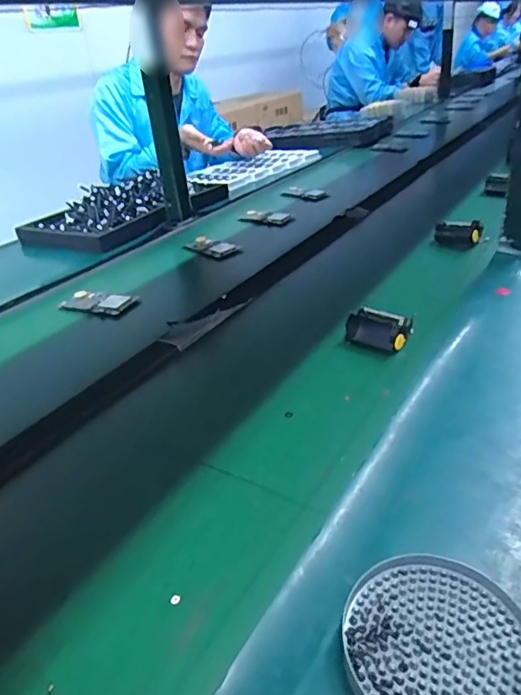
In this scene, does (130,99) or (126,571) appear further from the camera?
(130,99)

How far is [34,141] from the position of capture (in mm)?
2294

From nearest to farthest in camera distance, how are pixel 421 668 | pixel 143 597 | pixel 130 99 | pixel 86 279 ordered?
pixel 421 668 < pixel 143 597 < pixel 86 279 < pixel 130 99

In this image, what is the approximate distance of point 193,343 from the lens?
695mm

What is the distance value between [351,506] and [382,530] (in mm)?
31

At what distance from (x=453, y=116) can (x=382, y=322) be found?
1.78 metres

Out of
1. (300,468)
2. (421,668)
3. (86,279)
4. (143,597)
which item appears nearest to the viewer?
(421,668)

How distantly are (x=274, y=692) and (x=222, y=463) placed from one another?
214mm

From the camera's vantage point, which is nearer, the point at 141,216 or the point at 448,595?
the point at 448,595

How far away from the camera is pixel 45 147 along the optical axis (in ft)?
7.58

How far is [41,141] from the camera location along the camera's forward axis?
2295mm

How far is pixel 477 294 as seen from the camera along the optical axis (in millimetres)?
737

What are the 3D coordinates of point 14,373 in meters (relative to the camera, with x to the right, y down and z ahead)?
(-0.314, 0.033, 0.656)

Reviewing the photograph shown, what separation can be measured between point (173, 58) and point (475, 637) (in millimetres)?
1614

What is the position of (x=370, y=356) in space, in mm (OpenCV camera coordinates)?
(133, 11, 620)

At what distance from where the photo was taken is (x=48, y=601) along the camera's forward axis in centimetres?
38.6

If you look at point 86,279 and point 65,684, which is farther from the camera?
point 86,279

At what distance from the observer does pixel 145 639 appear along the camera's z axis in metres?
0.35

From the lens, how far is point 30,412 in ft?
2.16

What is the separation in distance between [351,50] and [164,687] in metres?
2.81

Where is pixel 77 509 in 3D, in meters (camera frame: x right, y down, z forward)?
(-0.165, 0.146, 0.463)

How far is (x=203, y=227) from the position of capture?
3.773 ft

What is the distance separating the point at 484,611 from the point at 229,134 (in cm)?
165.9
